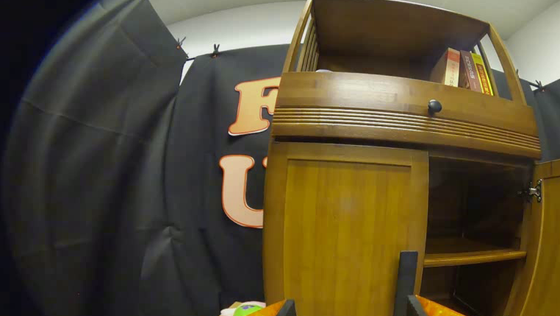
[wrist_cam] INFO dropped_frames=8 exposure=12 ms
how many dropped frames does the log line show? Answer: It shows 8 dropped frames.
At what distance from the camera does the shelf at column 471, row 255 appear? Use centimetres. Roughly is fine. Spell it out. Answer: thirty-one centimetres
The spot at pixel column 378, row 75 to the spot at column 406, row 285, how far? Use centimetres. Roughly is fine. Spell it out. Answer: forty-five centimetres
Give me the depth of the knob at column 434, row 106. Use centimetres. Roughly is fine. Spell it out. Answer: thirty-six centimetres
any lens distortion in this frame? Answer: Yes, wide-angle distortion with dark corners on the left.
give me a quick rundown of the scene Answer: A brown wooden cabinet stands in front of black fabric, with its right door open and a few books on its top shelf. Big orange-pink letters are on the fabric behind it, partly hidden by the cabinet. Orange and black parts, likely the gripper, poke in at the bottom edge.
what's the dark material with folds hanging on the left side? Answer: It's a black cloth curtain or backdrop.
